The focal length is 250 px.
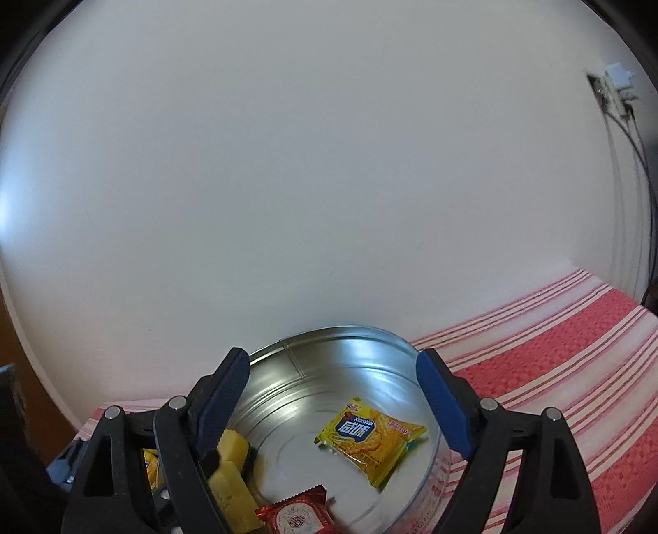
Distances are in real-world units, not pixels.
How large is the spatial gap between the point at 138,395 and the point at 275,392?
48.6 centimetres

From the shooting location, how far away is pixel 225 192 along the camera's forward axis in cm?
30.3

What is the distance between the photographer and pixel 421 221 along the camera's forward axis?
308mm

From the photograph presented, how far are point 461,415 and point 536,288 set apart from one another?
1.159 feet

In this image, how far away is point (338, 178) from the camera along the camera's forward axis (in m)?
0.29

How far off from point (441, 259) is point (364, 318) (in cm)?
13.7

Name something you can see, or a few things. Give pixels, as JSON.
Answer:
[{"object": "red packet", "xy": [296, 515]}, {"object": "yellow packet", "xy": [371, 440]}, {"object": "tin", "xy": [370, 341]}, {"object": "cakes", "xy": [230, 472]}]

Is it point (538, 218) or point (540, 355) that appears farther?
point (538, 218)

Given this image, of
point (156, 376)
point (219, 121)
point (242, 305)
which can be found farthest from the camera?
point (156, 376)

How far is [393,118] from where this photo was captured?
256mm

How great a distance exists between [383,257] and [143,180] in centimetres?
38.5

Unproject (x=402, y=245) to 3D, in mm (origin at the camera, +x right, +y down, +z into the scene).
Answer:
(93, -53, 322)

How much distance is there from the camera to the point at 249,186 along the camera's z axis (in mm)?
300

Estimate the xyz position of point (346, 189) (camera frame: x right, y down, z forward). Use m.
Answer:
(0.018, -0.118, 0.298)

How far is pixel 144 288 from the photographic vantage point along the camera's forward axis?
0.36 meters

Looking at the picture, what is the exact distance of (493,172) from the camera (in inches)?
10.68

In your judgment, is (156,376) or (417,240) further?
(156,376)

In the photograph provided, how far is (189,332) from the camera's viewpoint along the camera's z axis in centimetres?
39.2
